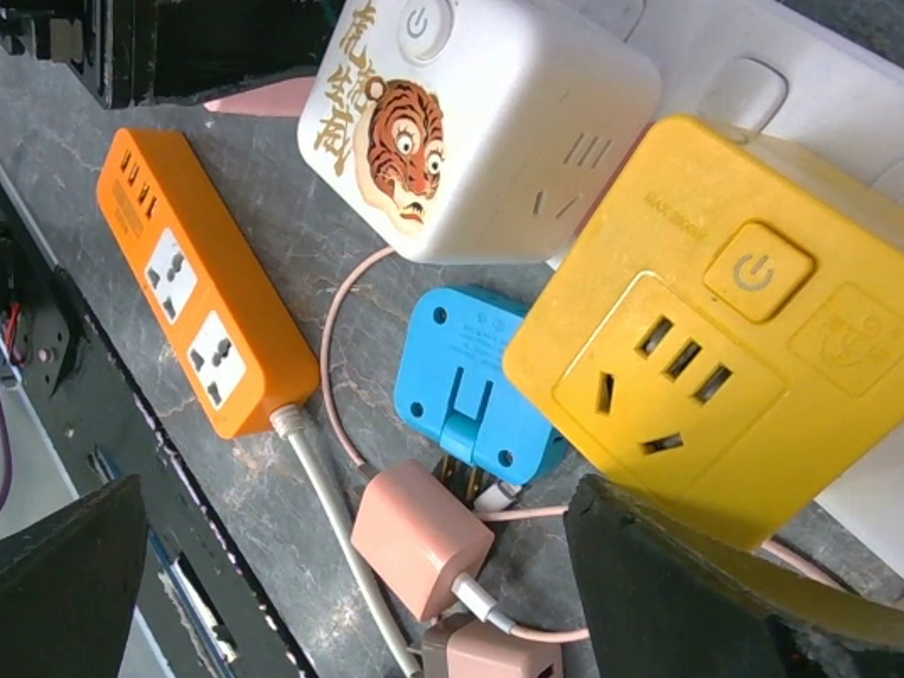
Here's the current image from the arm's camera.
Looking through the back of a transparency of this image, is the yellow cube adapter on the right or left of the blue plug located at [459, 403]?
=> left
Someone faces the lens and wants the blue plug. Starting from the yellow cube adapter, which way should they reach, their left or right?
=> right
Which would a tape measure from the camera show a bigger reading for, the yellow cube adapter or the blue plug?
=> the blue plug
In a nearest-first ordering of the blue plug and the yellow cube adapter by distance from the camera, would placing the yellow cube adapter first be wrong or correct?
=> correct
